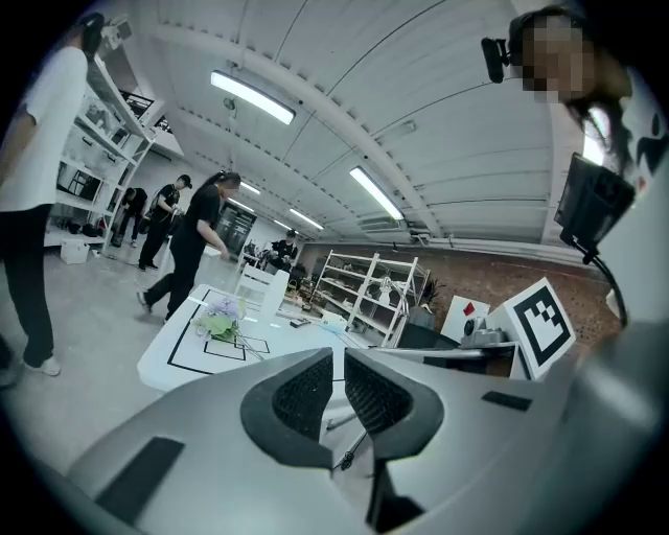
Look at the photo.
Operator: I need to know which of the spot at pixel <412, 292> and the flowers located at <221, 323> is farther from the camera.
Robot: the spot at pixel <412, 292>
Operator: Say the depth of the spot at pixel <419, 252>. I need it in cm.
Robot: 325.0 cm
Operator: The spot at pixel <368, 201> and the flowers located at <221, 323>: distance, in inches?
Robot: 136.0 in
